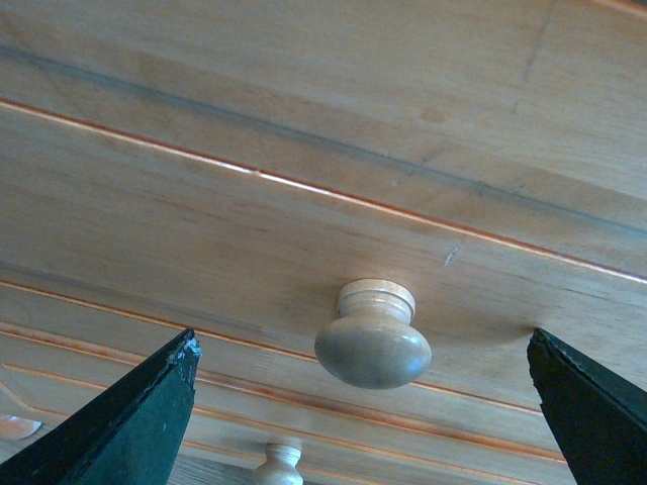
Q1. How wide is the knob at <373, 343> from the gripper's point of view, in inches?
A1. 0.8 in.

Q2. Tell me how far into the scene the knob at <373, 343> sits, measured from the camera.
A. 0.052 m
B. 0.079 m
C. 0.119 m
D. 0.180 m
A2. B

